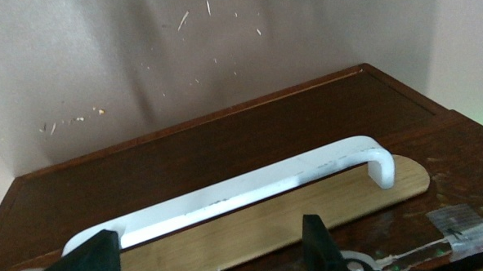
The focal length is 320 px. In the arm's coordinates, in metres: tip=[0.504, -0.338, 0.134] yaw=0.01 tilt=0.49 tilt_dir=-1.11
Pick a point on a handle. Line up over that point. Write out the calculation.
Handle: at (146, 224)
Going straight down, the gripper lands at: (181, 100)
Gap right in the image ≈ -0.031 m
Gap up in the image ≈ 0.008 m, after correcting for the viewing angle (in raw pixels, the point is below the landing spot)
Image right, in the arm's axes = (cos(yaw), sin(yaw)) = (cos(0.01), sin(0.01)) = (1.000, 0.010)
Image up, in the arm's axes = (-sin(yaw), cos(yaw)) = (-0.010, 1.000)
Move = gap right · image right + gap up · image up = -0.031 · (1.000, 0.010) + 0.008 · (-0.010, 1.000) = (-0.031, 0.008) m
Goal = tip + move = (0.504, -0.338) + (-0.031, 0.008) = (0.473, -0.330) m
Distance to move = √((-0.031)² + 0.008²) = 0.032 m
Already lined up (within 0.02 m)? 0.032 ≥ 0.02, so no
